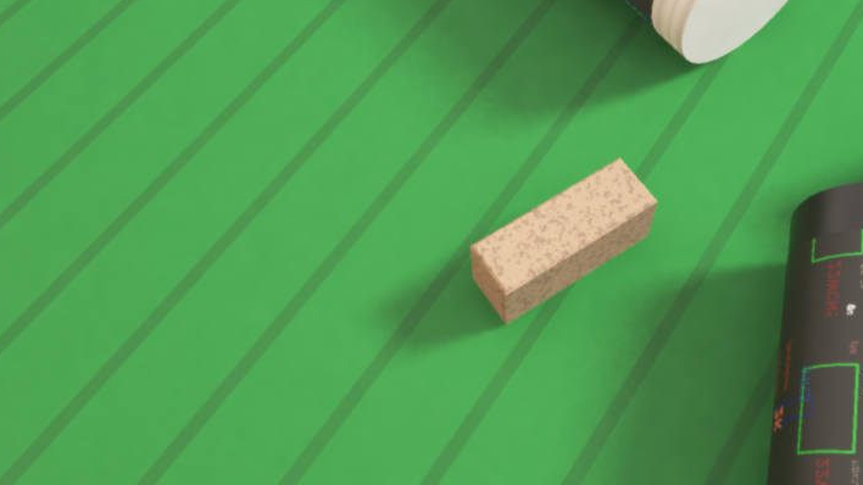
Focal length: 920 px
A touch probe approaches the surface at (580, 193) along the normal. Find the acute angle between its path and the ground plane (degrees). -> 90 deg
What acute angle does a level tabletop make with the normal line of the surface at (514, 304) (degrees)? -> 0 deg
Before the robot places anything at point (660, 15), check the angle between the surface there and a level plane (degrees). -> 85 deg
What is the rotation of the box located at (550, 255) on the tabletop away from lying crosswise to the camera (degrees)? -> 31 deg
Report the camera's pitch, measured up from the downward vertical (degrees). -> 27 deg
